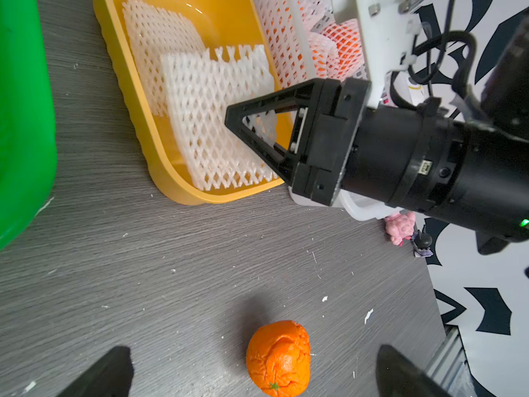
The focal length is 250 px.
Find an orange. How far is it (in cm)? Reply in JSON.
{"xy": [279, 348], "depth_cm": 23.2}
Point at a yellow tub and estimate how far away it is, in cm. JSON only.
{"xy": [226, 25], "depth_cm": 29.7}
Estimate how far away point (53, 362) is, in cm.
18.0
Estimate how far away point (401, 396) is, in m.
0.080
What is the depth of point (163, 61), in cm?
20.3
